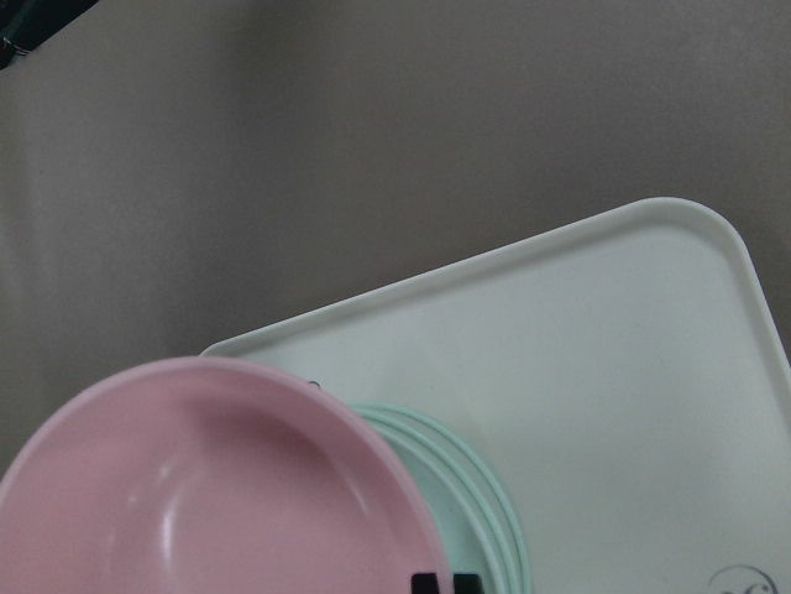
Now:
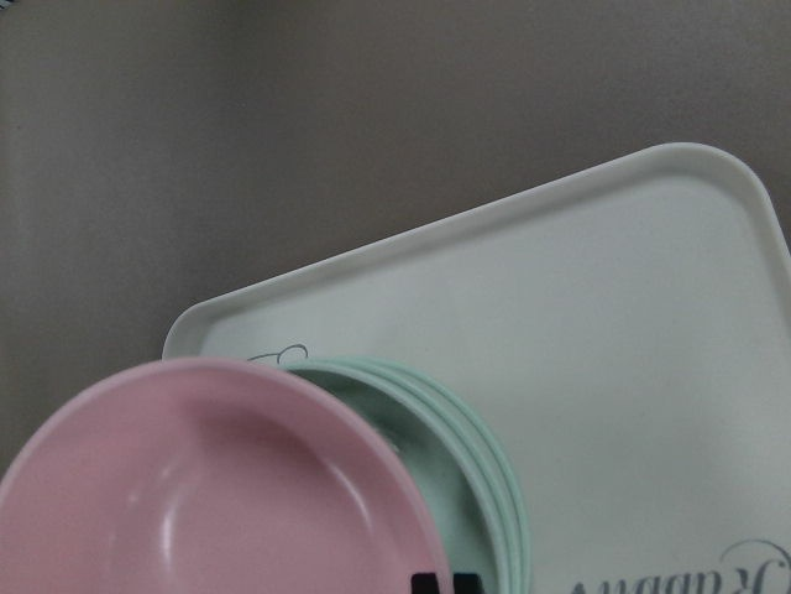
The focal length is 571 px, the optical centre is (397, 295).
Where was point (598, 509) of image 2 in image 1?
[596, 537]
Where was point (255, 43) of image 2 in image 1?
[264, 94]
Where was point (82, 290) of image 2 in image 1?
[106, 327]
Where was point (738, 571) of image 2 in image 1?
[725, 592]
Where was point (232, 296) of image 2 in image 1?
[250, 336]
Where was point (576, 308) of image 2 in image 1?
[572, 350]
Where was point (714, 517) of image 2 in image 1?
[703, 545]
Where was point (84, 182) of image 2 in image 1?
[105, 225]
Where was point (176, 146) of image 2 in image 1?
[192, 192]
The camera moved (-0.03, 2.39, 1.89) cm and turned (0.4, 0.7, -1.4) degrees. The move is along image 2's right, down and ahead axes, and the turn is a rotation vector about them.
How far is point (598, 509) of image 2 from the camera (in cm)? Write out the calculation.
Match in image 1: (596, 537)
Lens distortion: small
Corrected for the turn = (596, 537) rotated by (-0.4, -0.7, 1.4) degrees = (583, 545)
Shift in y = 545 − 509 = 36 px
Pixels from centre = 545 − 295 = 250 px
Depth = (focal length × move down − pixels from centre × move ahead) ÷ shift = (571 × 2.39 − 250 × 1.89) ÷ 36 = (1364.69 − 472.5) ÷ 36 = 892.19 ÷ 36 = 24.8 cm
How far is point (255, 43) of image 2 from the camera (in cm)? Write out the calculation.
Match in image 1: (264, 94)
Lens distortion: small
Corrected for the turn = (264, 94) rotated by (-0.4, -0.7, 1.4) degrees = (262, 95)
Shift in y = 95 − 43 = 52 px
Pixels from centre = 95 − 295 = -200 px
Depth = (focal length × move down − pixels from centre × move ahead) ÷ shift = (571 × 2.39 − (-200) × 1.89) ÷ 52 = (1364.69 − (-378)) ÷ 52 = 1742.69 ÷ 52 = 33.5 cm
